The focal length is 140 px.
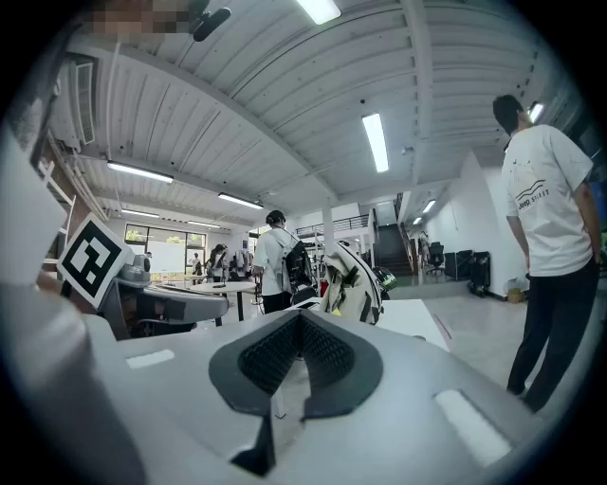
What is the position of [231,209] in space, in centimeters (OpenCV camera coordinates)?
(-221.7, -95.7, 422.1)

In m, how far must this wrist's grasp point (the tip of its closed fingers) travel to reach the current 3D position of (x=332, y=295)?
0.61

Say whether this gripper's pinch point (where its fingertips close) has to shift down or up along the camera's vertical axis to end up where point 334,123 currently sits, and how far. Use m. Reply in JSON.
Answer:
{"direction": "up", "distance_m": 1.657}

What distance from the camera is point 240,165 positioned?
235.4cm

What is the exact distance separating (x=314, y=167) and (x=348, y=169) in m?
0.72

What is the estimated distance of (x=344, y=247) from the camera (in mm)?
675

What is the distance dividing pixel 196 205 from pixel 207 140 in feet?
8.44

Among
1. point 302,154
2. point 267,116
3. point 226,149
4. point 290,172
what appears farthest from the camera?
point 290,172

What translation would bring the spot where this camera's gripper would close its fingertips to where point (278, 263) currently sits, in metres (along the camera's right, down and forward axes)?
(-0.205, 0.165, 1.167)

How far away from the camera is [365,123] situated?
121.8cm

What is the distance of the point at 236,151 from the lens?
6.521 ft

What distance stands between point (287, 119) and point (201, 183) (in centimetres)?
218.3

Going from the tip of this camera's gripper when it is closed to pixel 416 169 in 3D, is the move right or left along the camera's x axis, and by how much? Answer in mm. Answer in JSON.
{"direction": "right", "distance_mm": 2345}

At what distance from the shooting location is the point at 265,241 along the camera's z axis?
50.08 inches

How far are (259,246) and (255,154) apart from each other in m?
1.79

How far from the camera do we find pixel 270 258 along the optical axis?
4.133 feet

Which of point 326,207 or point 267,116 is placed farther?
point 326,207

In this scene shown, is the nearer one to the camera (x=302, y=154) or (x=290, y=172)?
(x=302, y=154)

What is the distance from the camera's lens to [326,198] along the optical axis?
3.99 metres

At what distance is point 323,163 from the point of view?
251.1cm

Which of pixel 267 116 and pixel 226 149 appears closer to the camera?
pixel 267 116

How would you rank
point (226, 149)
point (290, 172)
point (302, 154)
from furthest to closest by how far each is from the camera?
point (290, 172)
point (302, 154)
point (226, 149)

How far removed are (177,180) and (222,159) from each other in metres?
1.03

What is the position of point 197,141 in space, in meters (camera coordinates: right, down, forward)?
(-1.554, -1.473, 1.597)

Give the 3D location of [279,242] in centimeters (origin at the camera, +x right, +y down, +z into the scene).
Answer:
(-20.6, 2.0, 129.8)

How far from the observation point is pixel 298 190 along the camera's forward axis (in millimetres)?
3519

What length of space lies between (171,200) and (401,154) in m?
5.52
